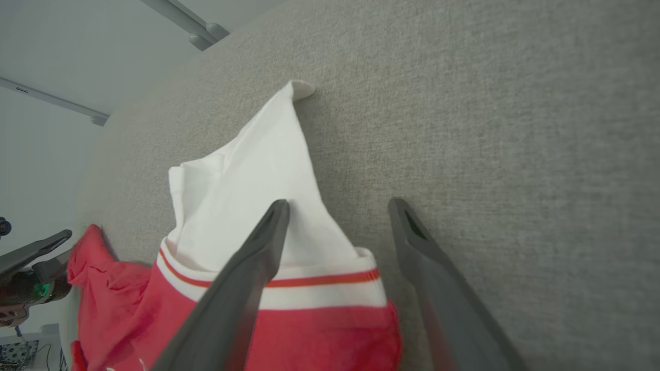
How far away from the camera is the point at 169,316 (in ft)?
0.537

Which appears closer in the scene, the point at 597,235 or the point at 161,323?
the point at 597,235

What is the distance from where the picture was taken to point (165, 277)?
0.549ft

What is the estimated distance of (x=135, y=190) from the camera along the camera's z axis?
26.2 cm

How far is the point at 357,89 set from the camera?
125 mm

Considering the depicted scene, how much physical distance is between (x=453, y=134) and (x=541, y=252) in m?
0.048

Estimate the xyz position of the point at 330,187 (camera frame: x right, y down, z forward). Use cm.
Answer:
(0.0, 0.1, 12.4)

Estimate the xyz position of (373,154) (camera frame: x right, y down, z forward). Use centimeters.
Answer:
(1.9, -1.4, 11.5)

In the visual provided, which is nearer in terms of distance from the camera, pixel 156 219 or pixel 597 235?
pixel 597 235

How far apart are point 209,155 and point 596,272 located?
0.643 feet

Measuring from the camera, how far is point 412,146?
0.105 metres

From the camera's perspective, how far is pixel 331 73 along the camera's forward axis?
0.137 meters

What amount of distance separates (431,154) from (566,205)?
0.145 ft

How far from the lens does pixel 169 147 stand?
23.6 centimetres

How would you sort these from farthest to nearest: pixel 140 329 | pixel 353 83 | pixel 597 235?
pixel 140 329 → pixel 353 83 → pixel 597 235

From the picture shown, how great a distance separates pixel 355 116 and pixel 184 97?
19.8 centimetres

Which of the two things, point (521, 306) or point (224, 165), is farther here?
point (224, 165)

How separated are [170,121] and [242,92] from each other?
0.110 m

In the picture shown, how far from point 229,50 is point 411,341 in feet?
0.786

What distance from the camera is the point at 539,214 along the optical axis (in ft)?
0.252

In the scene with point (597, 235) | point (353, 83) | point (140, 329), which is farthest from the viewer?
point (140, 329)

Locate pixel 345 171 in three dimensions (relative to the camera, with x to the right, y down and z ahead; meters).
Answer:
(0.007, -0.006, 0.122)

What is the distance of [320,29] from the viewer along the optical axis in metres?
0.149
